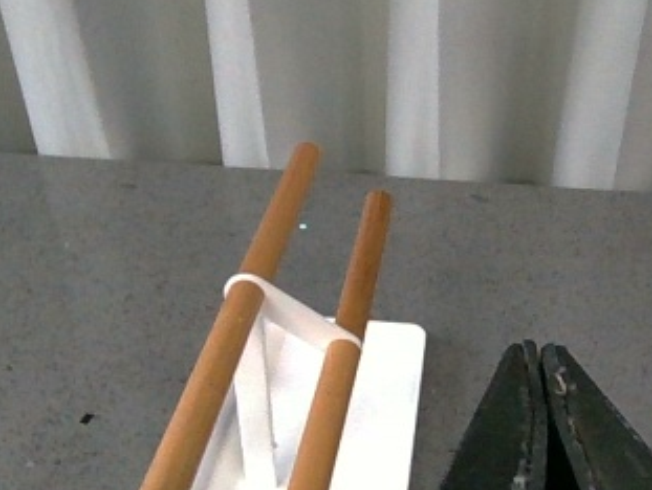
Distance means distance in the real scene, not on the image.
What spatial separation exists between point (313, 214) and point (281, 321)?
0.31 metres

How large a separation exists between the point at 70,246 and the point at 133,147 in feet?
0.46

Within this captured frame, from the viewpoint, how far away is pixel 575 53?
2.012ft

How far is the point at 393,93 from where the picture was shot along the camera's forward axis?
667 mm

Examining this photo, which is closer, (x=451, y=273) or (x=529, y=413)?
(x=529, y=413)

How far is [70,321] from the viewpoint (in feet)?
1.84

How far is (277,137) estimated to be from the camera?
693 millimetres

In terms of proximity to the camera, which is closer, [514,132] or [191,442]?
[191,442]

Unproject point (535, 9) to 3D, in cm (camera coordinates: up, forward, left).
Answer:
(17.9, 61.3, -15.9)

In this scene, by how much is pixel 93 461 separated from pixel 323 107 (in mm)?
347

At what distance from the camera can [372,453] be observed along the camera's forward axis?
1.488ft

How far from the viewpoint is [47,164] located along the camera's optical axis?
0.74 m

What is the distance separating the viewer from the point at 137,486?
449 millimetres

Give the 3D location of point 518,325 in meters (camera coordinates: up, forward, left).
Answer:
(-0.053, 0.540, -0.126)

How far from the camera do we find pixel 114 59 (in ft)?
2.29

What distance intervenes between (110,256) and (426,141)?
256mm

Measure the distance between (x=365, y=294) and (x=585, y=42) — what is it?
0.32 metres

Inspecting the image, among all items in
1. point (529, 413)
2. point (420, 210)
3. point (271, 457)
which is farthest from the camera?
point (420, 210)

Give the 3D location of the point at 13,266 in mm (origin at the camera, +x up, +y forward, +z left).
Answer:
(-14, 616, 214)

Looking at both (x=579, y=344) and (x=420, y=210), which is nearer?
(x=579, y=344)

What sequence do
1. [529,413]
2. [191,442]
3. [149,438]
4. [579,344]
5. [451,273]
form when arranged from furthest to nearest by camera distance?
[451,273] > [579,344] > [149,438] > [191,442] > [529,413]

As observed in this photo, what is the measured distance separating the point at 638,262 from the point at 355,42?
28.0cm

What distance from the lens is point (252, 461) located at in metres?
0.43
